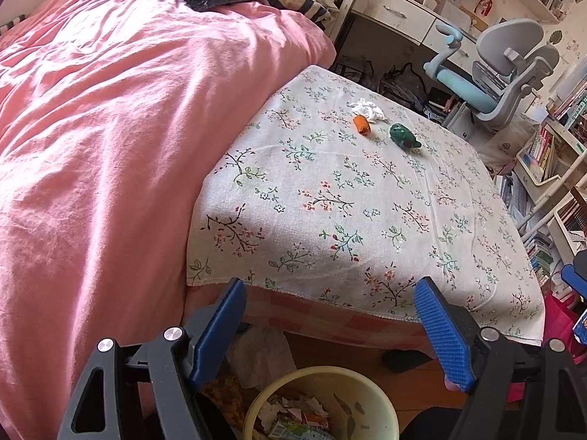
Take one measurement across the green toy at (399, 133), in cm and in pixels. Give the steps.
Real size ≈ 5.5 cm
Opposite edges: (391, 125), (414, 148)
Size in the image = √((414 − 391)² + (148 − 125)²) = 33 px
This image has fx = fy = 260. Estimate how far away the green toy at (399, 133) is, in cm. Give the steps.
Depth = focal length × real size ÷ size in the image = 260 × 5.5 ÷ 33 = 43.3 cm
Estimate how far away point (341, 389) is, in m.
0.351
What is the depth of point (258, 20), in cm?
54.4
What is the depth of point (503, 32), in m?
0.620
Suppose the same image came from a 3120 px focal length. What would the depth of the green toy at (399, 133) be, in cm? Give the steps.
Depth = focal length × real size ÷ size in the image = 3120 × 5.5 ÷ 33 = 520.0 cm
